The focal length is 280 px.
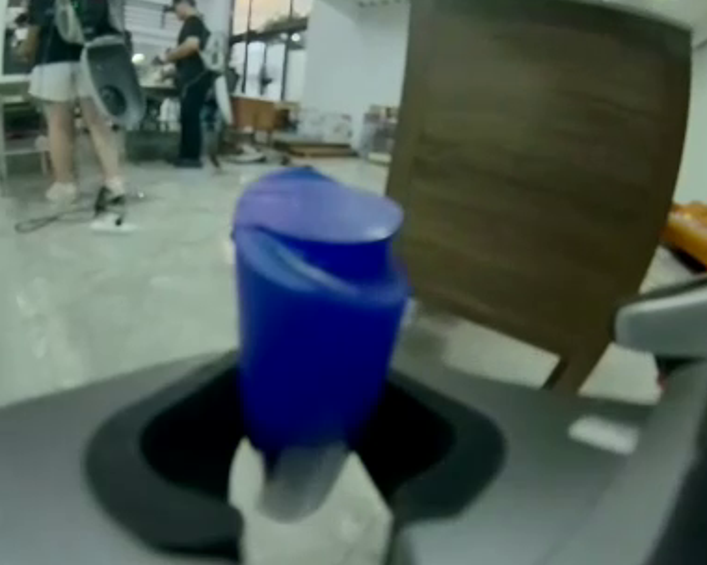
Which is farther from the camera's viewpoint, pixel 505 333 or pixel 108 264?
pixel 108 264

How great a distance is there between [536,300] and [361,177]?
9.745 feet

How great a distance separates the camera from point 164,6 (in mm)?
4100

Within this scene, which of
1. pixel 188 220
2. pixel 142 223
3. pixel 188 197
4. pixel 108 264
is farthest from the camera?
pixel 188 197

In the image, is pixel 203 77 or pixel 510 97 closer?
pixel 510 97

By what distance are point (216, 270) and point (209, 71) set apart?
205.1cm

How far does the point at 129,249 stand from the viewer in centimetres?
80.6

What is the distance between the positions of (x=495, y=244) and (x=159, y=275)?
2.864ft

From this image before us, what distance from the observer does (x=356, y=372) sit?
0.263ft

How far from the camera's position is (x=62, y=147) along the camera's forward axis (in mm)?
860

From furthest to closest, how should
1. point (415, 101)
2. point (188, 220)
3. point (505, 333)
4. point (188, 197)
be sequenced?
point (188, 197), point (188, 220), point (505, 333), point (415, 101)

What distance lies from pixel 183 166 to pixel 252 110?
1.26 metres

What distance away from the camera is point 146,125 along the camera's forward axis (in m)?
2.10

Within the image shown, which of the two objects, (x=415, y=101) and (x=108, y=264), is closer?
(x=415, y=101)

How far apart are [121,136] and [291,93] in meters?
4.87

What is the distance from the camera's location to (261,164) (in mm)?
2601

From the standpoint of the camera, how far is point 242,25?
5069 mm

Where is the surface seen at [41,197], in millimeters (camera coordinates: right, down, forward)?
(-1778, -381, 952)

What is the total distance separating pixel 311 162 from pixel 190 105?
187.0 cm

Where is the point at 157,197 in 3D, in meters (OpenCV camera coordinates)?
(-1.107, -0.443, 1.285)

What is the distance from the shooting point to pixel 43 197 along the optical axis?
3.141 feet

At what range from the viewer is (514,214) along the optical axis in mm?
422

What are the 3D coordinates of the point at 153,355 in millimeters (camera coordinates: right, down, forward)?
(-412, 180, 513)
